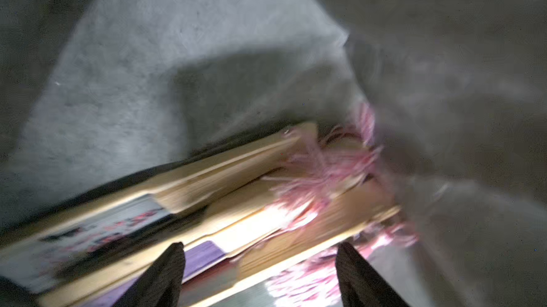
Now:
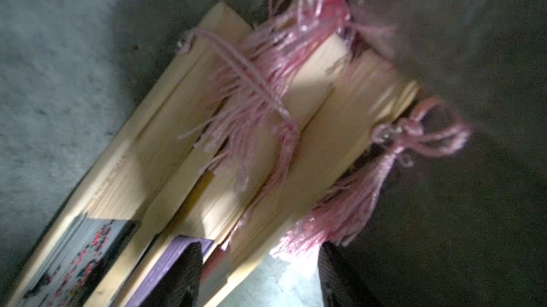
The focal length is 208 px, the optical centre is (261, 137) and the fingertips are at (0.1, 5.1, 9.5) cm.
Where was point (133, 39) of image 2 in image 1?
[261, 108]
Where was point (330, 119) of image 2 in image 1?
[345, 205]
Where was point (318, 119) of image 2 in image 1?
[337, 202]
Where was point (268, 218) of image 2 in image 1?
[279, 252]
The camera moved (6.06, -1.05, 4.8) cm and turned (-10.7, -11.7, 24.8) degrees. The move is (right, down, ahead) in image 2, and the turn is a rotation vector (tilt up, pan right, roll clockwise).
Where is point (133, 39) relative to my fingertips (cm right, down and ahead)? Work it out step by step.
Same point in image 1: (261, 108)
Lens distortion: small
Without the rotation = (261, 108) rotated by (10.7, 11.7, -24.8) degrees = (282, 61)
Parallax in x = 282 - 133 = 149 px
Pixels from centre = 282 - 261 = 21 px
Depth = (focal length * move right - pixels from centre * move ahead) / parallax = (208 * 6.06 - 21 * 4.8) / 149 = (1260.48 - 100.8) / 149 = 1159.68 / 149 = 7.8 cm
Right of the camera ≈ -4.8 cm
Down from the camera ≈ -3.5 cm
Offset = (right, down, depth) - fingertips = (-4.8, -3.5, 7.8) - (0.1, 5.1, 9.5) = (-4.9, -8.6, -1.7) cm
Between the fingers? no
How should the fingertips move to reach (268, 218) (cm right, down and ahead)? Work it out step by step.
Same point in image 1: (279, 252)
Lens distortion: small
Without the rotation = (279, 252) rotated by (10.7, 11.7, -24.8) degrees = (358, 185)
Parallax in x = 358 - 268 = 90 px
Pixels from centre = 358 - 261 = 97 px
Depth = (focal length * move right - pixels from centre * move ahead) / parallax = (208 * 6.06 - 97 * 4.8) / 90 = (1260.48 - 465.6) / 90 = 794.88 / 90 = 8.8 cm
Right of the camera ≈ 0.3 cm
Down from the camera ≈ 3.2 cm
Offset = (right, down, depth) - fingertips = (0.3, 3.2, 8.8) - (0.1, 5.1, 9.5) = (0.2, -1.9, -0.7) cm
Between the fingers? no
